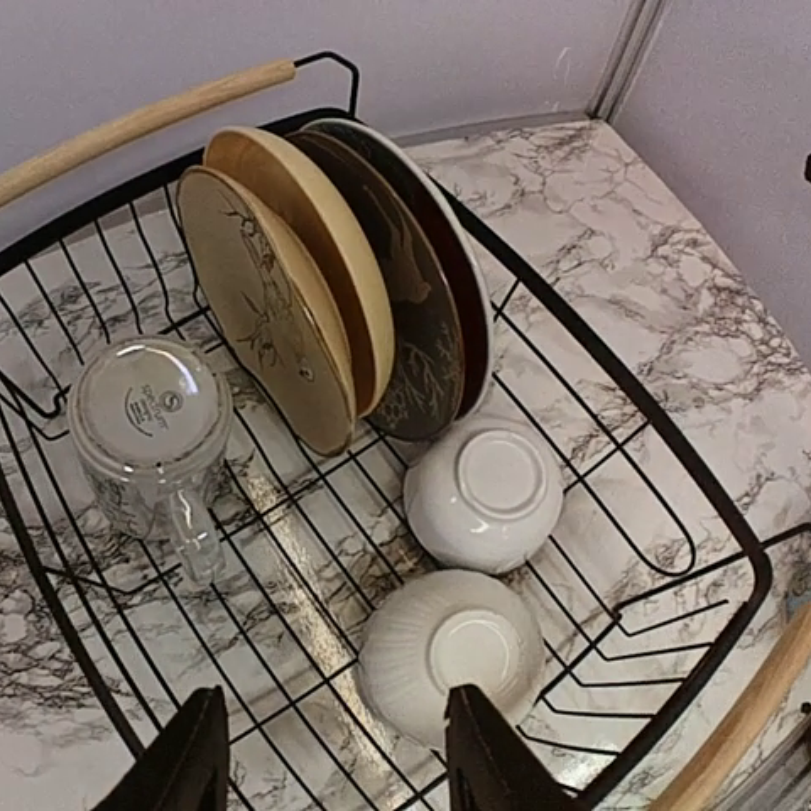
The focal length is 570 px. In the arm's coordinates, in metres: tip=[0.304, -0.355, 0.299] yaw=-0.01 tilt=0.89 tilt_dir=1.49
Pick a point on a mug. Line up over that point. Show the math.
Mug: at (149, 406)
Going straight down, the gripper lands at: (304, 692)
Offset right in the picture ~ -0.081 m
Offset up in the picture ~ 0.137 m
Picture right, in the arm's axes = (cos(yaw), sin(yaw)) = (cos(-0.01), sin(-0.01)) = (1.000, -0.010)
Picture up, in the arm's axes = (-sin(yaw), cos(yaw)) = (0.010, 1.000)
Move = offset right * picture right + offset up * picture up = -0.081 * (1.000, -0.010) + 0.137 * (0.010, 1.000) = (-0.080, 0.138) m
New position = tip + move = (0.304, -0.355) + (-0.080, 0.138) = (0.224, -0.217) m
Length of the move = sqrt((-0.080)**2 + 0.138**2) = 0.160 m
Lined up to begin with (within 0.02 m)? 0.160 >= 0.02, so no
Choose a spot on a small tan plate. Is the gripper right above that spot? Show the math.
Small tan plate: at (250, 156)
Going straight down, the gripper lands at: (304, 692)
Offset right in the picture ~ -0.035 m
Offset up in the picture ~ 0.251 m
Picture right, in the arm's axes = (cos(yaw), sin(yaw)) = (cos(-0.01), sin(-0.01)) = (1.000, -0.010)
Picture up, in the arm's axes = (-sin(yaw), cos(yaw)) = (0.010, 1.000)
Move = offset right * picture right + offset up * picture up = -0.035 * (1.000, -0.010) + 0.251 * (0.010, 1.000) = (-0.032, 0.251) m
New position = tip + move = (0.304, -0.355) + (-0.032, 0.251) = (0.272, -0.104) m
Length of the move = sqrt((-0.032)**2 + 0.251**2) = 0.253 m
Lined up (within 0.02 m)? 0.253 >= 0.02, so no
